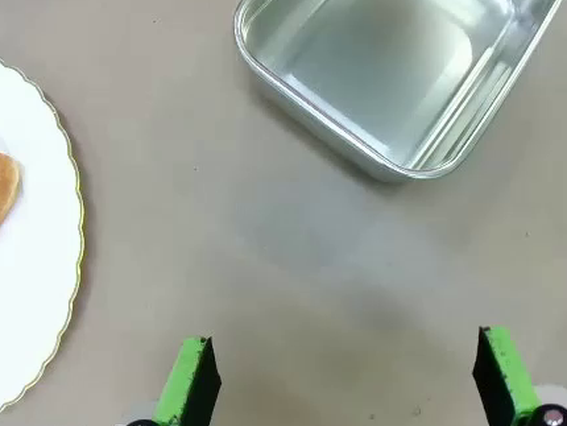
The distance between the lens and point (284, 193) is 25.4 centimetres.
Measured from the camera, point (423, 219) is 25.7 centimetres away.
The estimated depth of point (218, 227) from the camera is 25.0 centimetres.
The straight-line distance between point (218, 227) and point (423, 219) is 11.3 centimetres.
In this image, the depth of point (360, 17) is roughly 26.8 centimetres.
Looking through the camera, point (272, 168) is about 25.5 centimetres away.
In camera coordinates, point (443, 86) has a depth of 26.4 centimetres.
